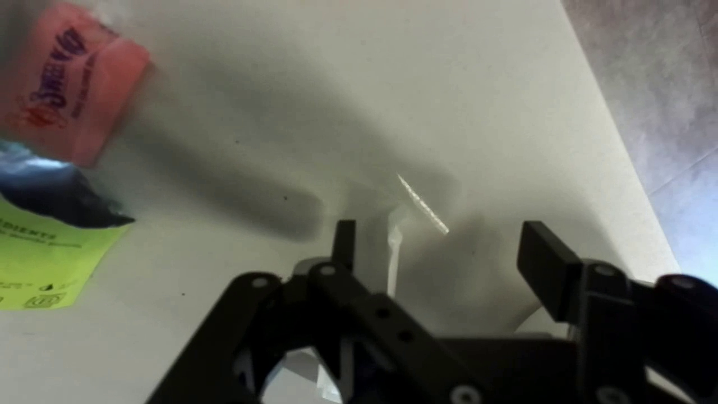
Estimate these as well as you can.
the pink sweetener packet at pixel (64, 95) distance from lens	4.6 in
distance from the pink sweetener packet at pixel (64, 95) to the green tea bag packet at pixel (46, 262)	2.1 in
